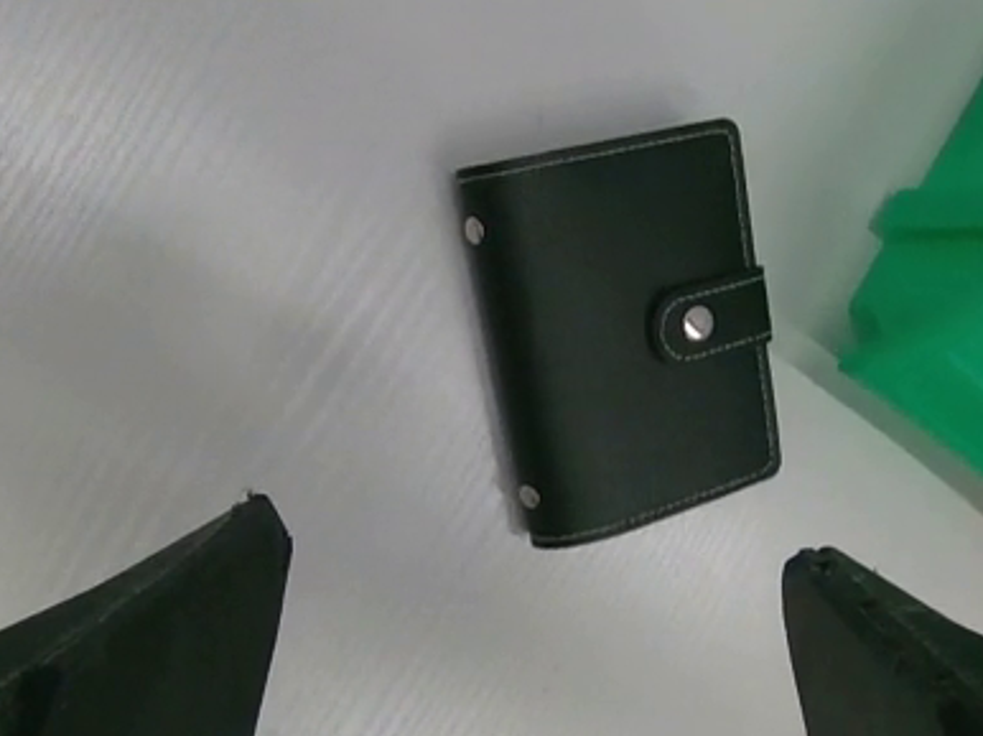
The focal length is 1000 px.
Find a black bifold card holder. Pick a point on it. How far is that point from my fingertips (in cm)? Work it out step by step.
Where the fingertips would meet: pixel (526, 568), depth ≈ 14.9 cm
Black bifold card holder: pixel (622, 289), depth ≈ 26.1 cm
Ahead = object depth - fingertip depth = 26.1 - 14.9 = 11.2 cm
Right of the fingertips ≈ 2.0 cm
Down from the fingertips ≈ -5.9 cm
Total distance = √(ahead² + right² + down²) = √(11.2² + 2.0² + (-5.9)²) = 12.8 cm
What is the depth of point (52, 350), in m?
0.228
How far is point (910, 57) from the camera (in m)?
0.309
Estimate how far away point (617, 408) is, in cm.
26.7
